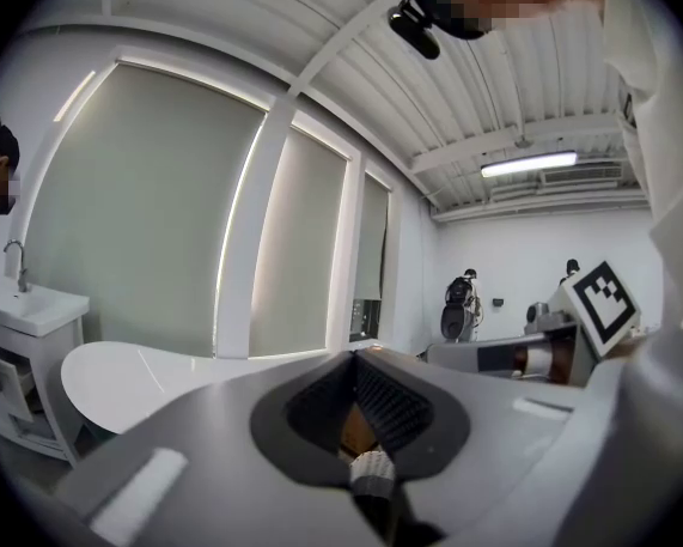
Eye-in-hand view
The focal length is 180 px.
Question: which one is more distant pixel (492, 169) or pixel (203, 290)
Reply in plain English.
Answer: Pixel (492, 169) is more distant.

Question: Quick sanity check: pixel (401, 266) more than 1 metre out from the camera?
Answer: Yes.

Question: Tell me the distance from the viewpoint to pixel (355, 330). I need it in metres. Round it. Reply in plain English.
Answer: It's about 2.3 metres away.

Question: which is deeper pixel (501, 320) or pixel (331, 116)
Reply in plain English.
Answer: pixel (501, 320)

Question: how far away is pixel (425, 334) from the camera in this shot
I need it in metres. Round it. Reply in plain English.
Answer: It's roughly 2.7 metres from the lens.

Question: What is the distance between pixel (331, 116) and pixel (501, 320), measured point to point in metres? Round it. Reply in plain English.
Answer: roughly 3.5 metres

